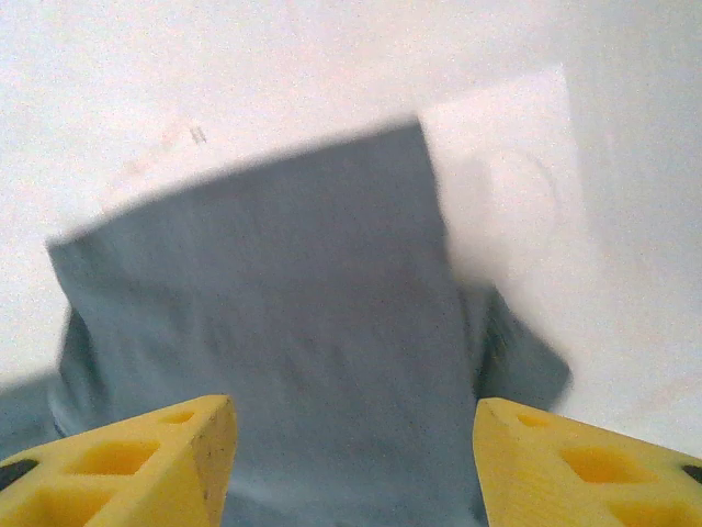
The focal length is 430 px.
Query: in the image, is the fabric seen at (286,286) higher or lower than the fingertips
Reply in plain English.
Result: In the image, the fabric seen at (286,286) appears higher than the fingertips.
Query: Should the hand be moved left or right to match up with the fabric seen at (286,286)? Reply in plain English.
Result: To line up with the fabric seen at (286,286), the gripper must shift left.
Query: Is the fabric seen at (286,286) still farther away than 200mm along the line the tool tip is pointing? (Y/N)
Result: N
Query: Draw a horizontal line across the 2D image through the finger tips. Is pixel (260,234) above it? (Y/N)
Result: Y.
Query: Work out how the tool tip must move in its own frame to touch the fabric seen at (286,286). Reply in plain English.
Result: In the end effector's own frame, reaching the fabric seen at (286,286) takes a move of 33mm to the left, 33mm down and 115mm forward.
